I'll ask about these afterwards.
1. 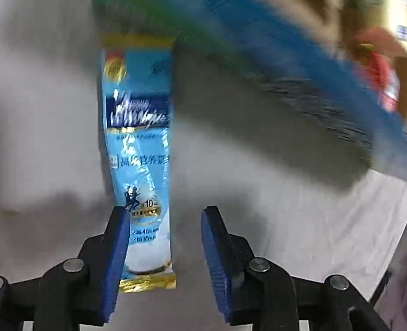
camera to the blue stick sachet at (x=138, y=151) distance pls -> Roughly 14.7 cm
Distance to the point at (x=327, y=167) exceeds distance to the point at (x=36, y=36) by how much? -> Roughly 11.2 cm
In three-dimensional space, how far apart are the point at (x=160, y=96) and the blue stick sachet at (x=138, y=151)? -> Roughly 3.3 cm
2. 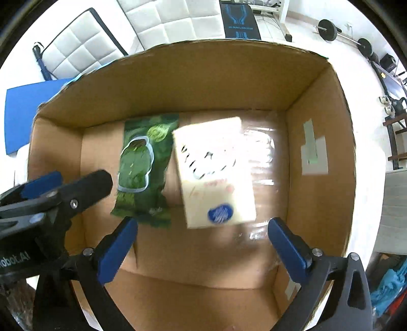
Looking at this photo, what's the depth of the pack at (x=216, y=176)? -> Roughly 13.9 cm
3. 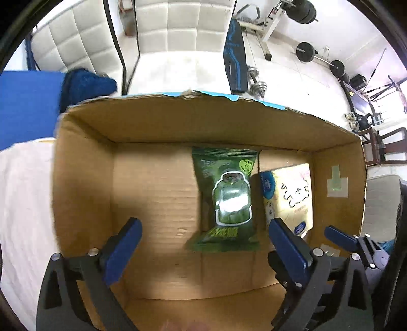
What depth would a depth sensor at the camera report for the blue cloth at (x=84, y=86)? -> Roughly 41.7 cm
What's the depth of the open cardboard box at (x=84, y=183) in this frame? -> Roughly 11.8 cm
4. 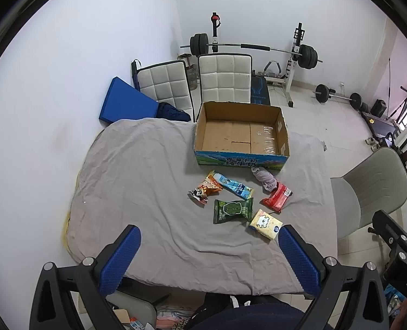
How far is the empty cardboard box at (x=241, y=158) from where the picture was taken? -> Roughly 57.1 cm
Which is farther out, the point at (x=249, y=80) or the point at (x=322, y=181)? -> The point at (x=249, y=80)
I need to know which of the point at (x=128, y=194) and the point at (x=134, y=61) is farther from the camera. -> The point at (x=134, y=61)
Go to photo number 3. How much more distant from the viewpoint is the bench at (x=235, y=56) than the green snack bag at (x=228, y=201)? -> Roughly 77.8 cm
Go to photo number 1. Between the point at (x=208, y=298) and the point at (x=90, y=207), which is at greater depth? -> The point at (x=208, y=298)
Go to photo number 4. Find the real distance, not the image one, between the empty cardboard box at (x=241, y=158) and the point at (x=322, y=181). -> Roughly 36.9 cm
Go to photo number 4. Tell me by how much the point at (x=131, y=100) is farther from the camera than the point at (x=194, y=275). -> Roughly 53.4 cm
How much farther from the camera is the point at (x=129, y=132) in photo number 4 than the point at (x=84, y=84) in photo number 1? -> 63.9 cm
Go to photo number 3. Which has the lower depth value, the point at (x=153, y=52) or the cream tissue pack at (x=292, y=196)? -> The cream tissue pack at (x=292, y=196)
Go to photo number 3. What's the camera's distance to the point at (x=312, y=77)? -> Roughly 132.0 cm
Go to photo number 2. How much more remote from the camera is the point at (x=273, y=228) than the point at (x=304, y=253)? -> Roughly 3.7 cm
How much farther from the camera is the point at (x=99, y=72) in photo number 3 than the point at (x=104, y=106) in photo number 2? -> 31.4 cm
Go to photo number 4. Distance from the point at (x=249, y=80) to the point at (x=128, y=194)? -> Roughly 114.7 cm
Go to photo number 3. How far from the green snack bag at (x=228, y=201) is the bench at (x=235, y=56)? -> Roughly 123.3 cm
